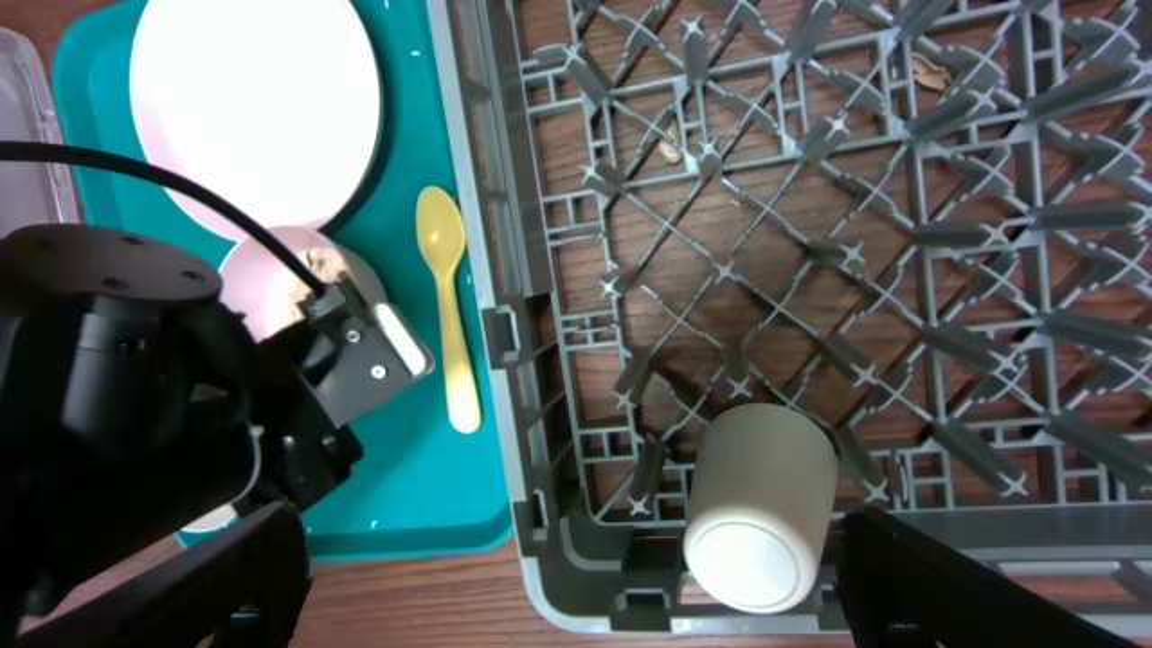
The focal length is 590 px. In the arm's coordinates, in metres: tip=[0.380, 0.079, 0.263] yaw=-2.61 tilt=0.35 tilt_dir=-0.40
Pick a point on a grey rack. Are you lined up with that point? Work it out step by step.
Grey rack: at (1037, 240)
Spot straight below the gripper: (666, 317)
Gap right in the image: about 0.186 m
Gap up in the image: about 0.047 m
Image right, in the arm's axes = (cos(yaw), sin(yaw)) = (cos(-2.61), sin(-2.61)) = (-0.862, -0.507)
Image up, in the arm's axes = (-sin(yaw), cos(yaw)) = (0.507, -0.862)
Move = gap right * image right + gap up * image up = 0.186 * (-0.862, -0.507) + 0.047 * (0.507, -0.862) = (-0.137, -0.135) m
New position = tip + move = (0.380, 0.079) + (-0.137, -0.135) = (0.243, -0.056) m
Distance to move = sqrt((-0.137)^2 + (-0.135)^2) = 0.192 m
Lined up (within 0.02 m)? 0.192 >= 0.02, so no
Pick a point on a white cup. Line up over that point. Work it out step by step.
White cup: at (762, 497)
Spot straight below the gripper: (666, 317)
Gap right in the image: about 0.049 m
Gap up in the image: about -0.064 m
Image right, in the arm's axes = (cos(yaw), sin(yaw)) = (cos(-2.61), sin(-2.61)) = (-0.862, -0.507)
Image up, in the arm's axes = (-sin(yaw), cos(yaw)) = (0.507, -0.862)
Move = gap right * image right + gap up * image up = 0.049 * (-0.862, -0.507) + (-0.064) * (0.507, -0.862) = (-0.075, 0.030) m
New position = tip + move = (0.380, 0.079) + (-0.075, 0.030) = (0.305, 0.109) m
Distance to move = sqrt((-0.075)^2 + 0.030^2) = 0.081 m
Lined up before moving (within 0.02 m)? 0.081 >= 0.02, so no
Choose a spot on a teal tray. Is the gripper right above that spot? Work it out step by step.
Teal tray: at (418, 504)
Spot straight below the gripper: (666, 317)
Gap right in the image: about -0.169 m
Gap up in the image: about -0.143 m
Image right, in the arm's axes = (cos(yaw), sin(yaw)) = (cos(-2.61), sin(-2.61)) = (-0.862, -0.507)
Image up, in the arm's axes = (-sin(yaw), cos(yaw)) = (0.507, -0.862)
Move = gap right * image right + gap up * image up = -0.169 * (-0.862, -0.507) + (-0.143) * (0.507, -0.862) = (0.073, 0.209) m
New position = tip + move = (0.380, 0.079) + (0.073, 0.209) = (0.453, 0.288) m
Distance to move = sqrt(0.073^2 + 0.209^2) = 0.221 m
Lined up (within 0.02 m)? 0.221 >= 0.02, so no
